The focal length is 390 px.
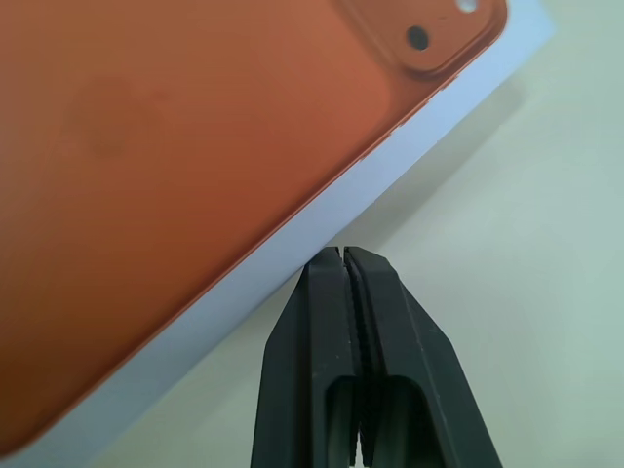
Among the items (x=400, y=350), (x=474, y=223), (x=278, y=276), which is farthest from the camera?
(x=474, y=223)

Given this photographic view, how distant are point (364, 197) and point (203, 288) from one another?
0.144 feet

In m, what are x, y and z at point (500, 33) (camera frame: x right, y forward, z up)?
(0.052, 0.101, 0.053)

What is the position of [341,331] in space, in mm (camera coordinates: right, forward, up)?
(6, 65, -16)

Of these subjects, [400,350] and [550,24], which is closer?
[400,350]

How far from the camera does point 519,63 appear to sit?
105 mm

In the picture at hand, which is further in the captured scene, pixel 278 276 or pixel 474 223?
pixel 474 223

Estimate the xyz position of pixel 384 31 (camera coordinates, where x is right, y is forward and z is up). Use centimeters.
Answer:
(2.1, 10.5, 5.6)

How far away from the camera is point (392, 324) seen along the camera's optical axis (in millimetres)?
65

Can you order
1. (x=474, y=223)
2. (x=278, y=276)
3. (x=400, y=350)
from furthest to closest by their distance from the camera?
1. (x=474, y=223)
2. (x=278, y=276)
3. (x=400, y=350)

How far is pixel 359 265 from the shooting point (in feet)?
0.264

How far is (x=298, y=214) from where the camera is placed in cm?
8.6

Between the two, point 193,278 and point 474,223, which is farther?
point 474,223

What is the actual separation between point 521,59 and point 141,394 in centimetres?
12.6

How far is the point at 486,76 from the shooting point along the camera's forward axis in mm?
100

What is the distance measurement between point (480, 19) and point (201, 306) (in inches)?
3.99

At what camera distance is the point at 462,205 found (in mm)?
133

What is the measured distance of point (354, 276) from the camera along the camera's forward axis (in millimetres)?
79

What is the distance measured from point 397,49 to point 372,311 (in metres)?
0.076

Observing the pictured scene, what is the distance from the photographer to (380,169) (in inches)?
3.57

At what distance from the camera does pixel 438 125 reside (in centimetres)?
9.5

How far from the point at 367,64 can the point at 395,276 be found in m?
0.062
